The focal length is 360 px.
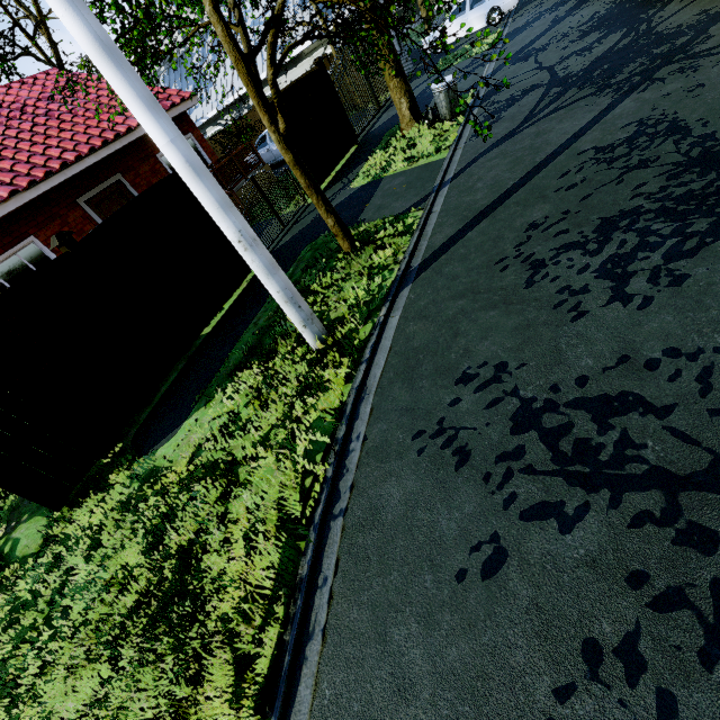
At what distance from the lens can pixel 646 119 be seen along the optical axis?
5.24 m

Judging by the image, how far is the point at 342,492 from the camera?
3.38m

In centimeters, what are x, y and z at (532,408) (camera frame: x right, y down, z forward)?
(145, 41, 303)

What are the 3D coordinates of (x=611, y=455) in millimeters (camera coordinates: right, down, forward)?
(1760, 665, 2520)

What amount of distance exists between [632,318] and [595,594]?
228 cm

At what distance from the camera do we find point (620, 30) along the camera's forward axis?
8344 mm

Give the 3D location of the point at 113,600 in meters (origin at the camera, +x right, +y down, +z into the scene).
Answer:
(-2.51, 2.44, 3.65)

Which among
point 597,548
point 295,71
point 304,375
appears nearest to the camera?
point 597,548

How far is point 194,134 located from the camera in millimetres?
13648

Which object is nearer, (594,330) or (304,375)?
(594,330)

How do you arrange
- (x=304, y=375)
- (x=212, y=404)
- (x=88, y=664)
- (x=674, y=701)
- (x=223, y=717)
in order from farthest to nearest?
(x=212, y=404), (x=304, y=375), (x=88, y=664), (x=223, y=717), (x=674, y=701)

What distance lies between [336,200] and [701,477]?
29.6 feet

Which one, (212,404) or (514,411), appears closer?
(514,411)

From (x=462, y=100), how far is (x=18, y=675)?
7.42 m

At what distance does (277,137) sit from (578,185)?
4330 mm

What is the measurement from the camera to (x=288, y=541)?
3.18m

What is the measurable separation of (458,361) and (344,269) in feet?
11.2

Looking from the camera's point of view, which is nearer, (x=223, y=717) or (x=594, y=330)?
(x=223, y=717)

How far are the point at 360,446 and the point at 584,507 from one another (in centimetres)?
196

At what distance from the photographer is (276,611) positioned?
2727 millimetres

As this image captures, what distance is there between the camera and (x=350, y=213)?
8250 mm

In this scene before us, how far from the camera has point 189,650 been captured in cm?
289

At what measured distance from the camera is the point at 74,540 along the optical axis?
4.61 m
